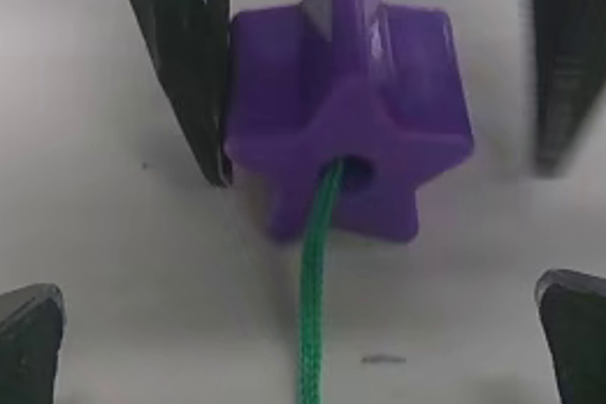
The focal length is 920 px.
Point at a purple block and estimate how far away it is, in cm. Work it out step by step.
Position in the image: (347, 75)
Opposite edges: (233, 95), (463, 95)
Size in pixels = 463 − 233 = 230 px
Actual size ≈ 3.0 cm
Distance = focal length × actual size ÷ size in pixels = 920 × 3.0 ÷ 230 = 12.0 cm
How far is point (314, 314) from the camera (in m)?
0.12
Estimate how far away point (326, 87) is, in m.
0.12
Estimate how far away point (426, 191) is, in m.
0.14
